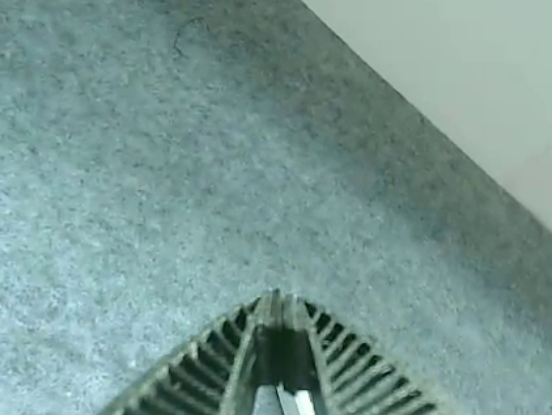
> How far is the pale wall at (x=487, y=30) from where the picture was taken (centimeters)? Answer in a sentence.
In camera coordinates, the pale wall at (x=487, y=30) has a depth of 41.2 cm.
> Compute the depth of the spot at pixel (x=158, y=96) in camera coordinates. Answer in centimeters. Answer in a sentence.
The camera is separated from the spot at pixel (x=158, y=96) by 37.0 cm.
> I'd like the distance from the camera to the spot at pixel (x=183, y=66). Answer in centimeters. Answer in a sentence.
By my estimate, the spot at pixel (x=183, y=66) is 38.6 cm from the camera.
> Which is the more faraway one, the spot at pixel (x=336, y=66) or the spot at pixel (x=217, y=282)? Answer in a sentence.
Between the spot at pixel (x=336, y=66) and the spot at pixel (x=217, y=282), the more distant from the lens is the spot at pixel (x=336, y=66).
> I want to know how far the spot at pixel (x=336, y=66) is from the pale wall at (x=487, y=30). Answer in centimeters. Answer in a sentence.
Going straight from the spot at pixel (x=336, y=66) to the pale wall at (x=487, y=30) covers 11.5 cm.
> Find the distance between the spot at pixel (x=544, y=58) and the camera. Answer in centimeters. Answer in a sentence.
The spot at pixel (x=544, y=58) lies at roughly 41.0 cm from the camera.
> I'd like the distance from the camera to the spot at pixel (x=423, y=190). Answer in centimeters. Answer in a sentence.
From the viewpoint of this photo, the spot at pixel (x=423, y=190) is 45.7 cm away.
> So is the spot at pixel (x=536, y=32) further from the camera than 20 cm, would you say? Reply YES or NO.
YES
